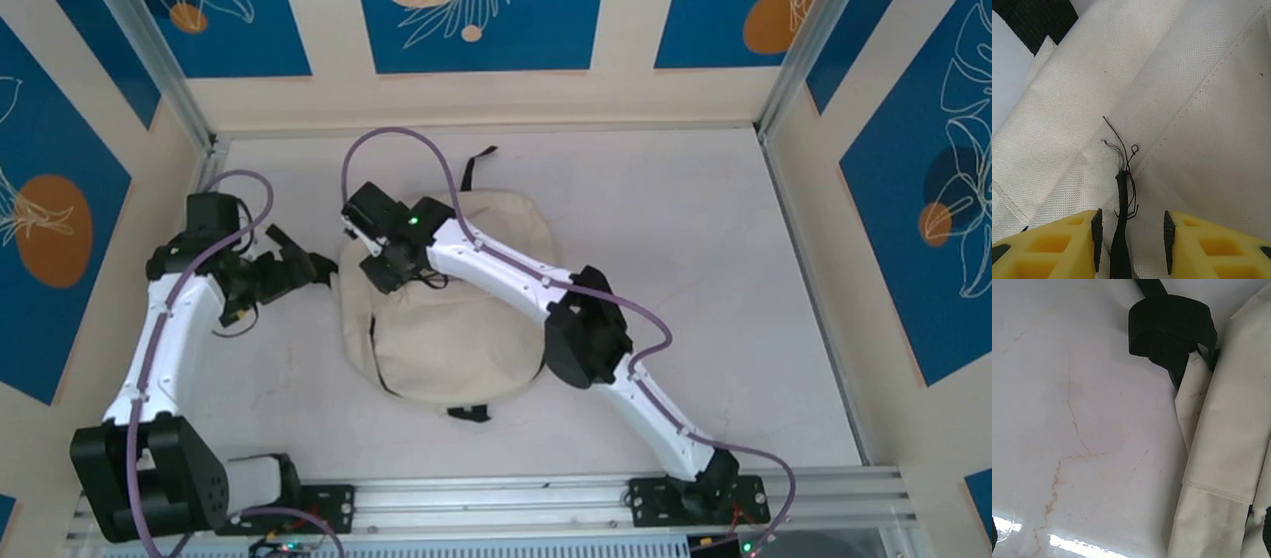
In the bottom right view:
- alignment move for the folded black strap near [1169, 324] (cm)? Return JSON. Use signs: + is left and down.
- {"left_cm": -2.6, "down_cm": -5.2}
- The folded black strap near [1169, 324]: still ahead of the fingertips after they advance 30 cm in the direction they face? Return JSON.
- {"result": false}
